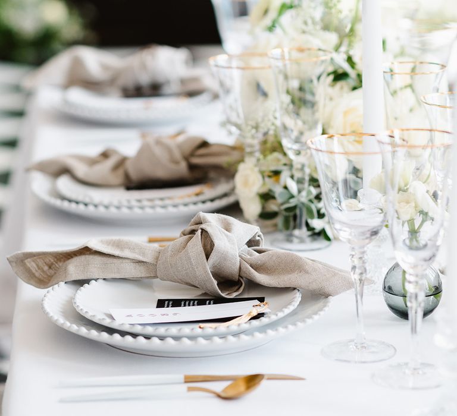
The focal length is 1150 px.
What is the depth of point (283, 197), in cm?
145.4
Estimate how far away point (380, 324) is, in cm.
119.3
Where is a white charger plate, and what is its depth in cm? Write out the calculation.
Pixel: (180, 346)
Edges: (46, 315), (318, 317)
Size in pixels = √((318 − 46)² + (317 − 315)²) = 272 px
True size ≈ 26.6 cm
Distance from the camera = focal length × true size / size in pixels = 1150 × 26.6 / 272 = 112.5 cm
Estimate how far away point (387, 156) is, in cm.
101.7
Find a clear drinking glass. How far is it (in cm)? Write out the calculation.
Pixel: (415, 229)
Edges: (411, 387), (418, 129)
Size in pixels = √((418 − 411)² + (387 − 129)²) = 258 px
True size ≈ 23.3 cm
Distance from the camera = focal length × true size / size in pixels = 1150 × 23.3 / 258 = 103.9 cm
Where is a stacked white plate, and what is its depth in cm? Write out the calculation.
Pixel: (172, 336)
Edges: (44, 310), (322, 312)
Size in pixels = √((322 − 44)² + (312 − 310)²) = 278 px
True size ≈ 28.2 cm
Distance from the camera = focal length × true size / size in pixels = 1150 × 28.2 / 278 = 116.7 cm
